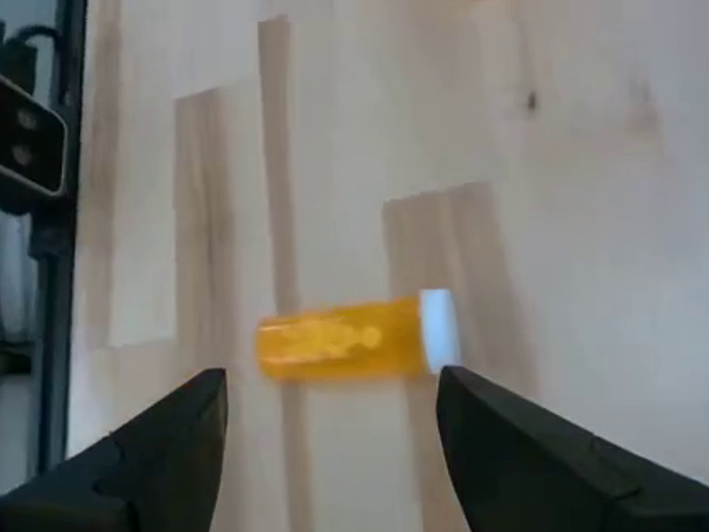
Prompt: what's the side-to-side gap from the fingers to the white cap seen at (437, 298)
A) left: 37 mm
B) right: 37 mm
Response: B

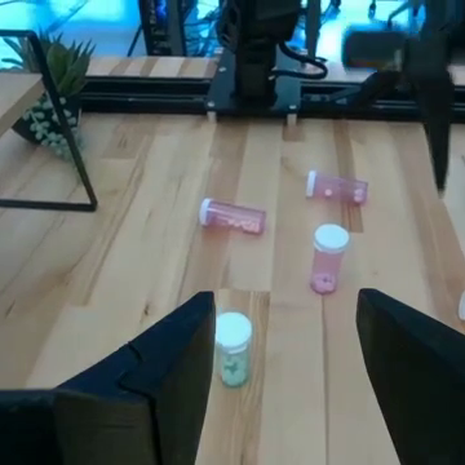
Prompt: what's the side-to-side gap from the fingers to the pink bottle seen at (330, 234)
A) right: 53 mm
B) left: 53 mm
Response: A

